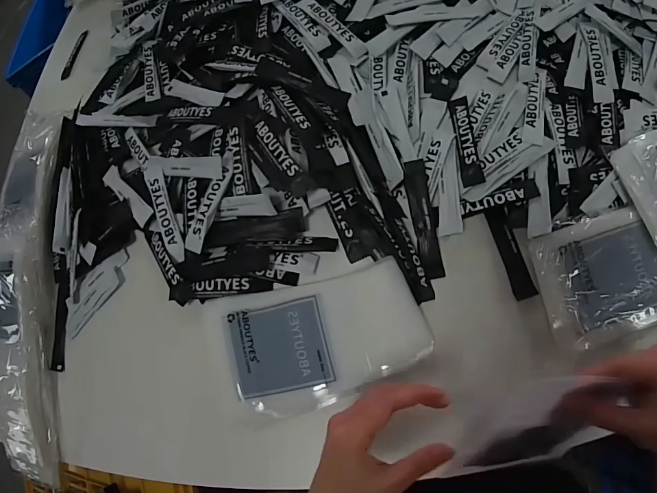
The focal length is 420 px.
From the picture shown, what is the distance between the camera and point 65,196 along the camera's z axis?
49.4 cm

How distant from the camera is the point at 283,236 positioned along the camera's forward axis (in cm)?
43.7

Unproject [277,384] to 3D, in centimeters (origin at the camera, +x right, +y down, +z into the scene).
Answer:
(-5.5, 13.5, 39.9)

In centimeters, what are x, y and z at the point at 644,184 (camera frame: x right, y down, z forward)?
(28.7, -5.3, 30.3)

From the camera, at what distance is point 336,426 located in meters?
0.278

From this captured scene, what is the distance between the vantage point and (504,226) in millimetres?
408

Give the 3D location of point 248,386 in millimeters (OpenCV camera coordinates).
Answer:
(-86, 140, 405)

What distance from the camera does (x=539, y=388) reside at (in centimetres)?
35.3

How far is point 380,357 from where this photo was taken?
1.268 feet

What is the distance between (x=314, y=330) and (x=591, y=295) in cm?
26.5

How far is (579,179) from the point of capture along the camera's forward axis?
0.380m

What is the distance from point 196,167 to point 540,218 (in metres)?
0.378

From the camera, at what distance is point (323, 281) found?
0.421 meters

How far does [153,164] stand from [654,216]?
1.797 feet

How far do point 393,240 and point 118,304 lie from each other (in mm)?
337

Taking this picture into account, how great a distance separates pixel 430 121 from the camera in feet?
1.458

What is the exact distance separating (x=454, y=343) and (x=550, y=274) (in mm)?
114

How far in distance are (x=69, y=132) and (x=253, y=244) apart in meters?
0.362
